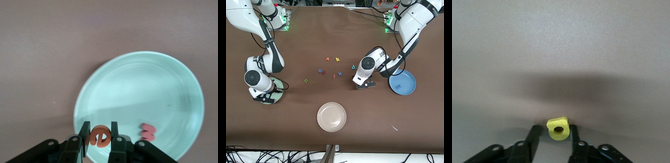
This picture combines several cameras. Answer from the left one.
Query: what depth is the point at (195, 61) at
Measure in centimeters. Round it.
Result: 22
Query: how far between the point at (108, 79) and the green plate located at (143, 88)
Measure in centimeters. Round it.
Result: 6
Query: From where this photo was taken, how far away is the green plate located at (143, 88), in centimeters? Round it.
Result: 21
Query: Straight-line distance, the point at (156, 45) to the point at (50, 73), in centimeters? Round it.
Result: 17
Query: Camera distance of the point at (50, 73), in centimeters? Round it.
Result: 20
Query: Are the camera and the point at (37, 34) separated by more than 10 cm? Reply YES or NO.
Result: YES.
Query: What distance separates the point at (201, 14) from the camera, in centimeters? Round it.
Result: 20
